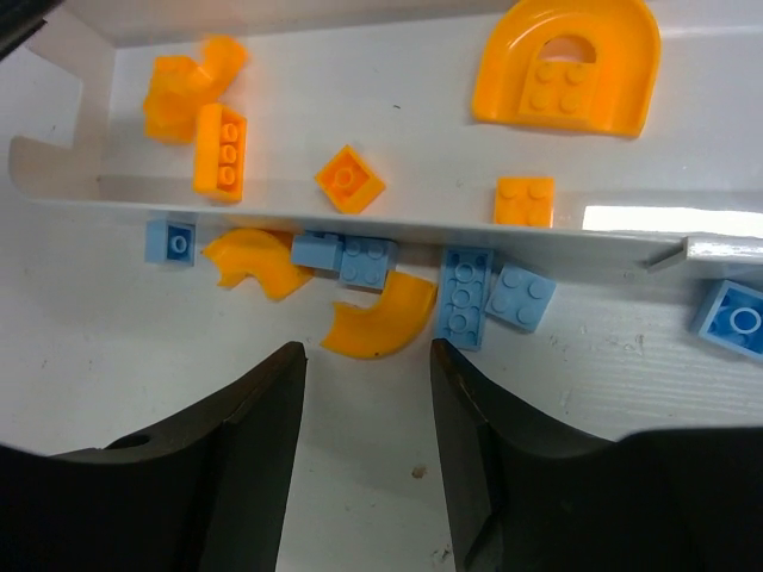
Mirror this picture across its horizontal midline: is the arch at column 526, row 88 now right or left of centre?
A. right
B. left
A
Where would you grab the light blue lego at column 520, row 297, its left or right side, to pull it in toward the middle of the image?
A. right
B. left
B
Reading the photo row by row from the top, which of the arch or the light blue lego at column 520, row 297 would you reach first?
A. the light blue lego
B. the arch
B
